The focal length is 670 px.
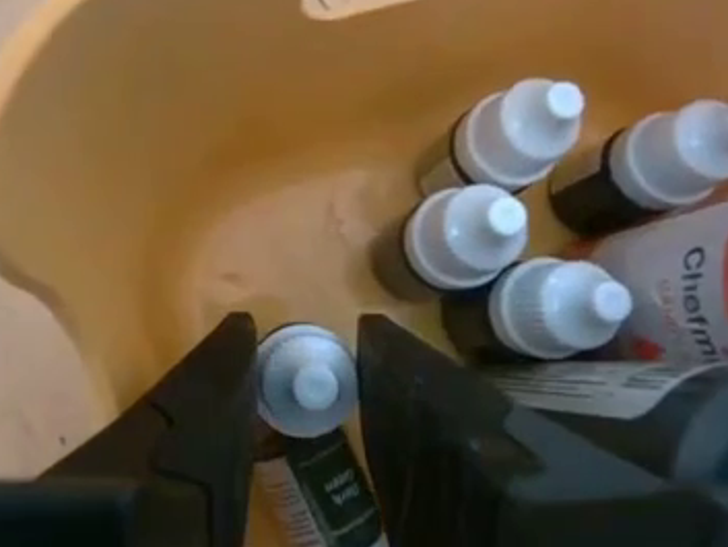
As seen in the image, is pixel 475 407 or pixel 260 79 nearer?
pixel 475 407

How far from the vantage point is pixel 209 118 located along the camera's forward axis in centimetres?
10.8

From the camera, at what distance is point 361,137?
14.1 centimetres

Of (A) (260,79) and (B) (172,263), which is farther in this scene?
(B) (172,263)

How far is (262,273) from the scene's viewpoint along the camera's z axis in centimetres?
14.3

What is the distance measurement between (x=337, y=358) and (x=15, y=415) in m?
0.074

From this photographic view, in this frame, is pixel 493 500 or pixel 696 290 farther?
pixel 696 290

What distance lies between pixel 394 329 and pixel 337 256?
4.7cm

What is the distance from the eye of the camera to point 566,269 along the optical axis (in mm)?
114

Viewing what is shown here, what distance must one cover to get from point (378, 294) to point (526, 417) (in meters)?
0.074

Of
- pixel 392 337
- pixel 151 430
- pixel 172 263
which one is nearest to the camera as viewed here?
pixel 151 430

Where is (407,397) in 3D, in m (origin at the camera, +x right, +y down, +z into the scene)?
(0.005, 0.015, 0.086)

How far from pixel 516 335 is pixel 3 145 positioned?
3.41 inches

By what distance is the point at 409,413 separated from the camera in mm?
87

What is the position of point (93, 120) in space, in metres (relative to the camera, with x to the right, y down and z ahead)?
(-0.034, -0.019, 0.081)

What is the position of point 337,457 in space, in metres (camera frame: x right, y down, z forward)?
(-0.006, 0.034, 0.129)

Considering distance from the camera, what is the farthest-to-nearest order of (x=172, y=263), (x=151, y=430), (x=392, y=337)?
(x=172, y=263) > (x=392, y=337) > (x=151, y=430)

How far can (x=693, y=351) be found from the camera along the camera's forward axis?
10.4 centimetres

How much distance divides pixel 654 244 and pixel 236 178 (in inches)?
2.97

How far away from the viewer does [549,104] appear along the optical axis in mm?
112

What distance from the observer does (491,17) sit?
0.381ft

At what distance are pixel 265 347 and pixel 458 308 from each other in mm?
49

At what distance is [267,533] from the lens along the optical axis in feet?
0.438
